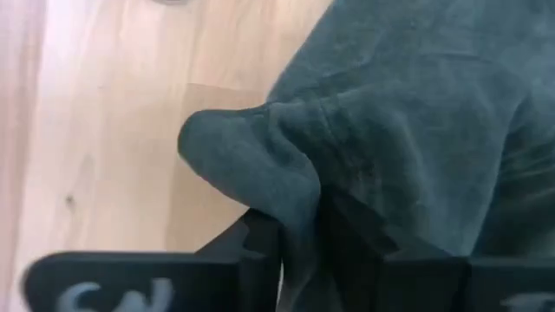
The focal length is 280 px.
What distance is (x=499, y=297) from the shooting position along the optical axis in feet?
0.115

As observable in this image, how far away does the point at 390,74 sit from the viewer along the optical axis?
0.442 feet

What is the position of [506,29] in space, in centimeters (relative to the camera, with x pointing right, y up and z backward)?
(12.1, 6.6, -14.6)

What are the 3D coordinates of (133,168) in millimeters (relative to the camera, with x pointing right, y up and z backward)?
(-90, -8, -177)

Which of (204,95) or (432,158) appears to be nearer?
(432,158)

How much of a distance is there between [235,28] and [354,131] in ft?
0.345

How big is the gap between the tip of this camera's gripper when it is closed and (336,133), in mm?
33

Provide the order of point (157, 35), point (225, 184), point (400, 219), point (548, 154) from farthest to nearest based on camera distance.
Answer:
1. point (157, 35)
2. point (548, 154)
3. point (400, 219)
4. point (225, 184)

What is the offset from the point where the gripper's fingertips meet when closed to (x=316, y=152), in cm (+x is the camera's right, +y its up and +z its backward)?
(0.6, 2.0, -0.6)

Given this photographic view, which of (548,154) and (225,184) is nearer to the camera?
(225,184)

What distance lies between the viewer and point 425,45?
14.0cm

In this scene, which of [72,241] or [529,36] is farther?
[72,241]

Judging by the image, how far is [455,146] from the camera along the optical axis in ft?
0.431

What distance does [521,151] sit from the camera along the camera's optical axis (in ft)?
0.467

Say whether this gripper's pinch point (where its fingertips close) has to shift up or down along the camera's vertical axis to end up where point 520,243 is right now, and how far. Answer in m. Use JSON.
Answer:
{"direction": "down", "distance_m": 0.025}

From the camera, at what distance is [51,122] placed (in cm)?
18.0

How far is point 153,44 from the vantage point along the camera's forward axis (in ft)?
0.573

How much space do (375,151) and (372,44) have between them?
5.6 centimetres

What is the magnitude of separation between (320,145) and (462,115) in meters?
0.074

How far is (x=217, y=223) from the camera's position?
0.178 m

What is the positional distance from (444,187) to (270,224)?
9.6cm

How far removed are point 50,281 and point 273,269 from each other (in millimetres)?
50

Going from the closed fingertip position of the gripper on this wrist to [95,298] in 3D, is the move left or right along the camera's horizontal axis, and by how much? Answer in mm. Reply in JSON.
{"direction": "left", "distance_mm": 35}

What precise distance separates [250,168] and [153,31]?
0.134 m

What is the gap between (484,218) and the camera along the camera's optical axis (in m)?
0.135

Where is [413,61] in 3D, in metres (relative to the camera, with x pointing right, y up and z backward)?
(0.067, 0.046, -0.137)

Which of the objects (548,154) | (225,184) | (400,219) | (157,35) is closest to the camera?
(225,184)
